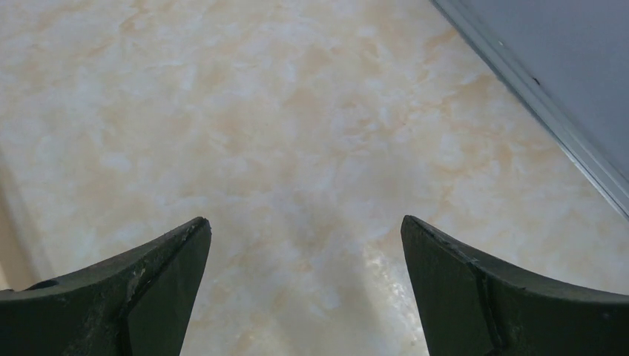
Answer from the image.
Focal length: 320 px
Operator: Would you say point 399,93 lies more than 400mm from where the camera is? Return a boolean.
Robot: False
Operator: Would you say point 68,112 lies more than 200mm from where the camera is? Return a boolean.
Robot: True
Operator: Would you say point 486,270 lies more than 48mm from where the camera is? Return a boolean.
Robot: True
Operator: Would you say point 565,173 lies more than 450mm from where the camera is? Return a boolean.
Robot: False
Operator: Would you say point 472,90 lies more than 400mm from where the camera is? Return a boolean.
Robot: False
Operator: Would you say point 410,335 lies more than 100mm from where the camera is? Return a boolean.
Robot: True
